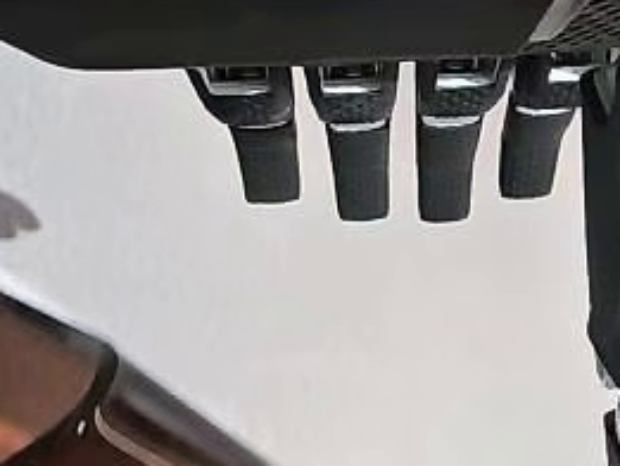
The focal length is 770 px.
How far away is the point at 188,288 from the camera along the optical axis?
0.701 m

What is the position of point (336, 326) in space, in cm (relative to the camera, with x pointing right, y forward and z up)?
(3.0, 82.2, -10.2)

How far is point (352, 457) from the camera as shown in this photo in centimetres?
84.3

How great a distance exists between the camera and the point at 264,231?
75.6 centimetres

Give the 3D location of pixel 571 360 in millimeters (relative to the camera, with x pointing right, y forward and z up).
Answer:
(414, 1163, -202)

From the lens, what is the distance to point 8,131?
595 mm

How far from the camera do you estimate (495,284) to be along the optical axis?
101.1 centimetres

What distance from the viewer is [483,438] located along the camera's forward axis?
3.320ft

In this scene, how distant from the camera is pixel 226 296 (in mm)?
729

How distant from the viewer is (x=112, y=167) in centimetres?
65.0

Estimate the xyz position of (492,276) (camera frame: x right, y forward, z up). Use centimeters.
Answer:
(24.9, 101.0, -6.0)

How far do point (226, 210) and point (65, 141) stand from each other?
15.9 centimetres

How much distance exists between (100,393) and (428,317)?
26.63 inches

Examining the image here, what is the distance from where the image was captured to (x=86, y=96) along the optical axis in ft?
2.080
